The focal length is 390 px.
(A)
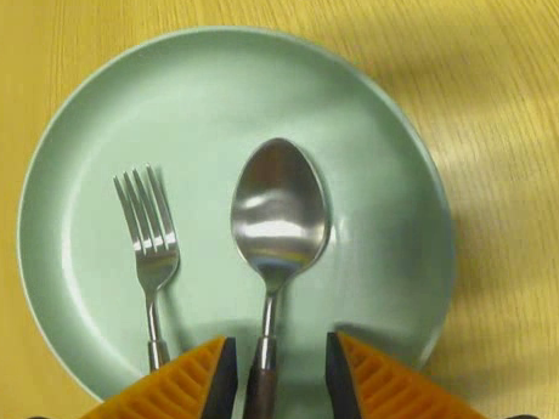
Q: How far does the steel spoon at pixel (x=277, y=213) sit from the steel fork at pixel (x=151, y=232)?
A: Best guess: 6.6 cm.
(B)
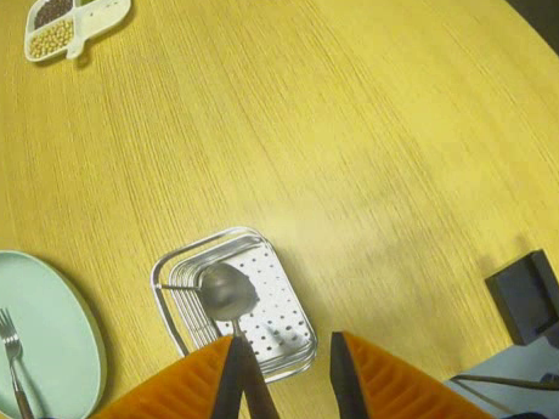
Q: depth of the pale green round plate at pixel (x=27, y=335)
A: About 30.7 cm.
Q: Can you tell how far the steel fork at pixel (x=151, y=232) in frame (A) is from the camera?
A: 18.2 cm.
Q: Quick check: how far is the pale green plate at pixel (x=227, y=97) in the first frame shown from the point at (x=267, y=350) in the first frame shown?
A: Roughly 13.0 cm.
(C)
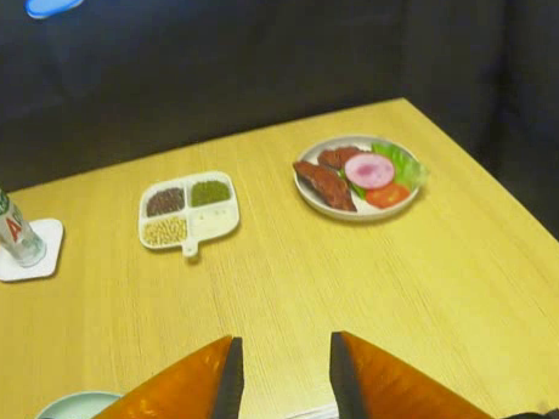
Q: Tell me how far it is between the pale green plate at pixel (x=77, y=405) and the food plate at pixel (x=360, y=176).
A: About 54.1 cm, straight-line.
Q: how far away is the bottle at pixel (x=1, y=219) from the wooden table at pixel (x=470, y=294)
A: Estimated: 61.6 cm.
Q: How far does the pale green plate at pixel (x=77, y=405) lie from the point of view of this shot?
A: Around 34.7 cm.
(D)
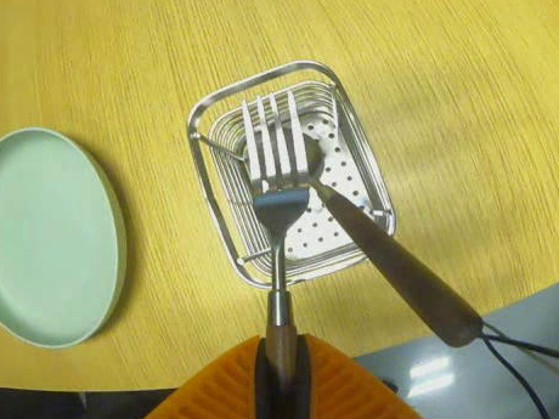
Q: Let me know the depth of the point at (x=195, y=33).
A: Estimated at 28.2 cm.
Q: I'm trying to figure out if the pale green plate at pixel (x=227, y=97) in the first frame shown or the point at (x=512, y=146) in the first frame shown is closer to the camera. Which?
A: The point at (x=512, y=146) in the first frame shown, I think.
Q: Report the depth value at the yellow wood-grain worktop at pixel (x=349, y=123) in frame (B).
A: It's roughly 32.8 cm from the lens.
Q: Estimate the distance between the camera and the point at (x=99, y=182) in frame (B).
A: Its depth is about 34.6 cm.
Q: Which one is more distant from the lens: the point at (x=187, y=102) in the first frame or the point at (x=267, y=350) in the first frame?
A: Probably the point at (x=187, y=102) in the first frame.
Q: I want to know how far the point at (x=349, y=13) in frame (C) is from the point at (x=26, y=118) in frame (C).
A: Approximately 59.4 cm.
